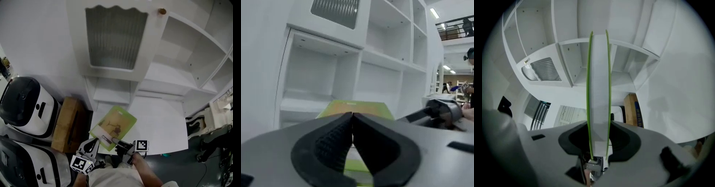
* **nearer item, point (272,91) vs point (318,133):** Point (318,133)
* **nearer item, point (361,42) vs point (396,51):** Point (361,42)
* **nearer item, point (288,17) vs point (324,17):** Point (288,17)
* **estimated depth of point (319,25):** 28.5 centimeters
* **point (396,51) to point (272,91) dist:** 76.9 centimeters
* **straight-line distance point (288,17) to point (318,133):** 34.5 centimeters
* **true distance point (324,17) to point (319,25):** 4.1 centimeters
